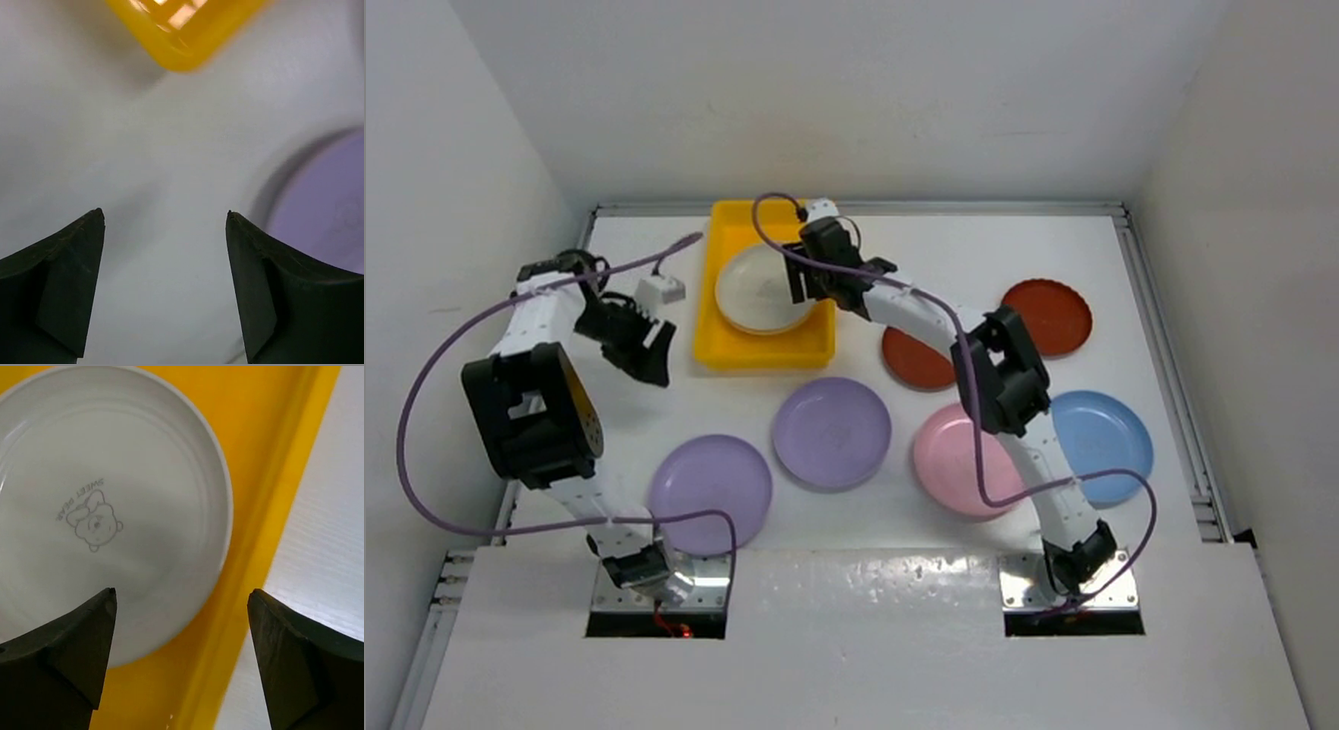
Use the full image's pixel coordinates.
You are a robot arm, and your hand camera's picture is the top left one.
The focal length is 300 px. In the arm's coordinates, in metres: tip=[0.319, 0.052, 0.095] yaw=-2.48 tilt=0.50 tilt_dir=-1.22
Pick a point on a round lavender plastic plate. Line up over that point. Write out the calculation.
Round lavender plastic plate: at (359, 205)
Where the gripper would land: (151, 160)
Offset right in the image: about 0.207 m
Offset up in the image: about -0.063 m
Image right, in the arm's axes = (cos(yaw), sin(yaw)) = (cos(-2.48), sin(-2.48)) = (-0.789, -0.614)
Image up, in the arm's axes = (-sin(yaw), cos(yaw)) = (0.614, -0.789)
Move = offset right * image right + offset up * image up = 0.207 * (-0.789, -0.614) + (-0.063) * (0.614, -0.789) = (-0.202, -0.077) m
Goal = tip + move = (0.319, 0.052) + (-0.202, -0.077) = (0.117, -0.025) m
Distance to move = sqrt((-0.202)^2 + (-0.077)^2) = 0.216 m
Lined up to begin with (within 0.02 m)? 0.216 >= 0.02, so no
